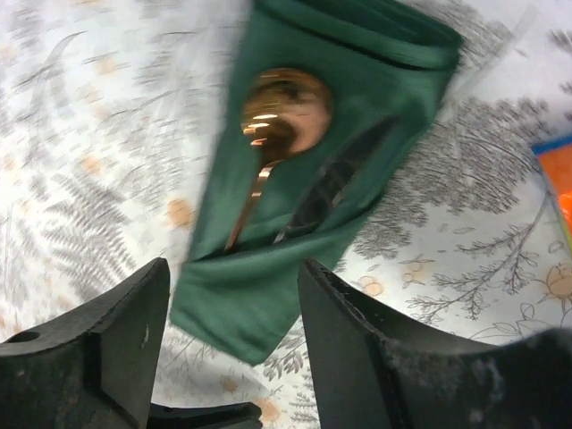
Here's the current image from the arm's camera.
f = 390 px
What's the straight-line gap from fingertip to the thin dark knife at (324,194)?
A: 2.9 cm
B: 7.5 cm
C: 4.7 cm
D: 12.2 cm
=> B
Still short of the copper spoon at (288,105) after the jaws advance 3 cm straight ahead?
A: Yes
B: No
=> A
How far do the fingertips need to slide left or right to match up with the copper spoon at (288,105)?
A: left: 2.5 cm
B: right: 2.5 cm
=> B
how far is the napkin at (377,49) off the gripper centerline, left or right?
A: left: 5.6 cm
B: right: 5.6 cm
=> B
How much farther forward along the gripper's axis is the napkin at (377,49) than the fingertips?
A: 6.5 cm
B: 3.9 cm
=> A
